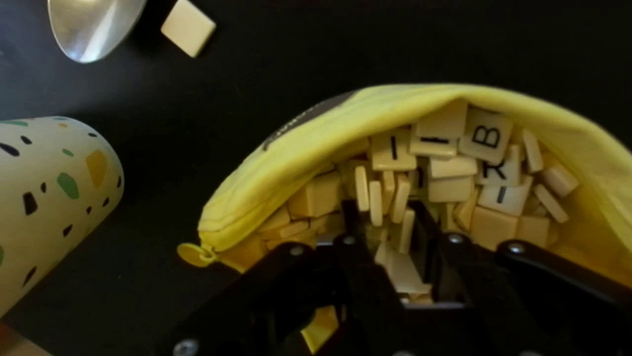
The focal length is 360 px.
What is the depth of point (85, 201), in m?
0.163
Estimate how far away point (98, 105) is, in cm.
18.6
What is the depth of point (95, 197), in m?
0.171
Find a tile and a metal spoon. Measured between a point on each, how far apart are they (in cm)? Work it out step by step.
Tile: pixel (503, 199), depth: about 15.2 cm
Metal spoon: pixel (93, 23), depth: about 15.1 cm
Gap in the image plane: about 18.6 cm
Depth gap = 15.2 - 15.1 = 0.1 cm
Total distance = sqrt(gap in the image plane^2 + depth gap^2) = sqrt(18.6^2 + 0.1^2) = 18.6 cm
